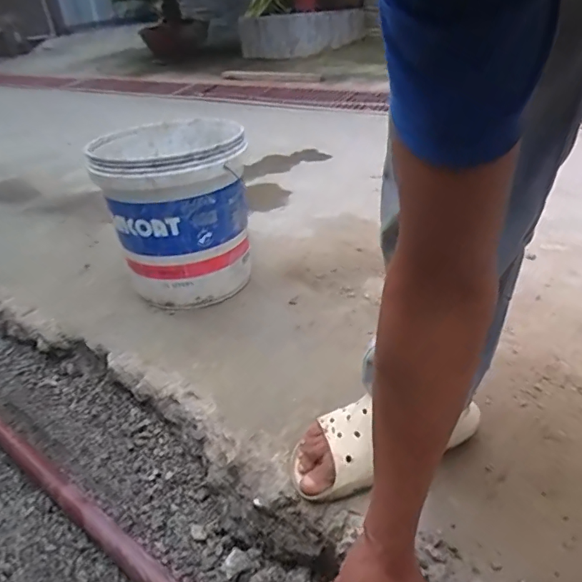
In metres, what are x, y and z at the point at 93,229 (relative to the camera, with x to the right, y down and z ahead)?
(-0.585, -0.183, 1.415)

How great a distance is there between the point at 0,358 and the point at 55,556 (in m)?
0.55

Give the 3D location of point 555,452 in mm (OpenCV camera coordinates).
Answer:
(351, 214, 632)

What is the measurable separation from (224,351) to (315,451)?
30.2 cm

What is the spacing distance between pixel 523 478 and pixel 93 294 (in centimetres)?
92.7

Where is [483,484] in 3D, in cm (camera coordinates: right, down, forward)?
(24.1, 24.2, 59.6)

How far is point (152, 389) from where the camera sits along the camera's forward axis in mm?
813

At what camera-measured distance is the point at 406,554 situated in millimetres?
400

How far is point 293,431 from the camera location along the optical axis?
69.0cm

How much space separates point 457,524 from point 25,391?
2.698 ft

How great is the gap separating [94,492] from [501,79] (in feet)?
2.52

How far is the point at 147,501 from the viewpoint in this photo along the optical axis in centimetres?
71.9

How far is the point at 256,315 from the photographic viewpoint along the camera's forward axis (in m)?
0.95

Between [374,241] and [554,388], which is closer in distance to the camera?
[554,388]

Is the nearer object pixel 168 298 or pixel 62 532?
pixel 62 532

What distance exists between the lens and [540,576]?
1.641ft

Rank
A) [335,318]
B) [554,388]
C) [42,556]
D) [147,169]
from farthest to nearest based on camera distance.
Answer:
[335,318], [147,169], [554,388], [42,556]

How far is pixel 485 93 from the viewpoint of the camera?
0.22 meters

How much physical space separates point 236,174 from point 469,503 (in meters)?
0.66

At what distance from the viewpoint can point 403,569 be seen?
399mm

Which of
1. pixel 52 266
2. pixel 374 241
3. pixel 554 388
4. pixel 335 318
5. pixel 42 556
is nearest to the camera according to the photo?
pixel 42 556

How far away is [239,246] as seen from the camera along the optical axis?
0.99 metres

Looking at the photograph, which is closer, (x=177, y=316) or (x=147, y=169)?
(x=147, y=169)
